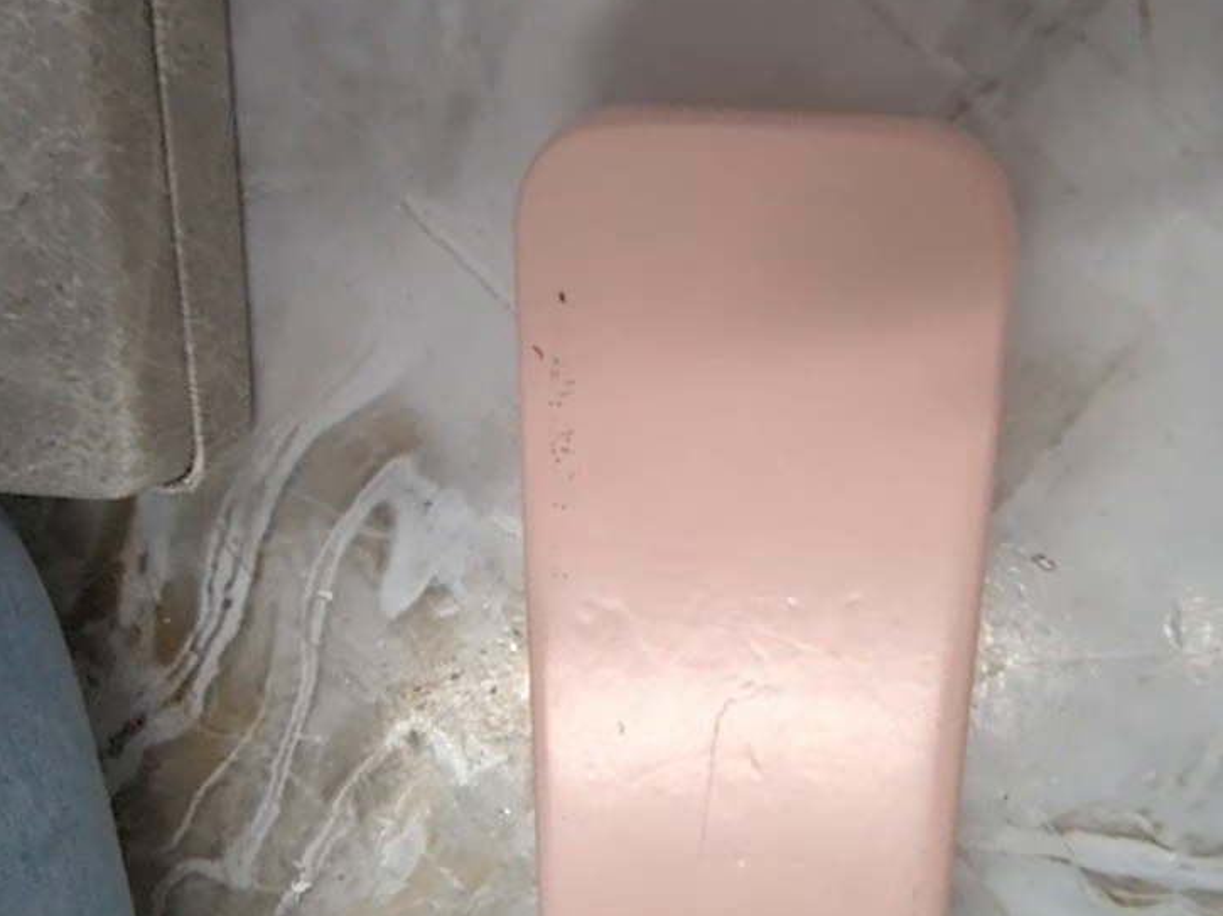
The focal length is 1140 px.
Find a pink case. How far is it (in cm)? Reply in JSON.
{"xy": [756, 267], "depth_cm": 15.2}
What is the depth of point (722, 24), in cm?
17.1
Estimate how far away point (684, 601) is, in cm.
16.9
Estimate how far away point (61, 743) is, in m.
0.20
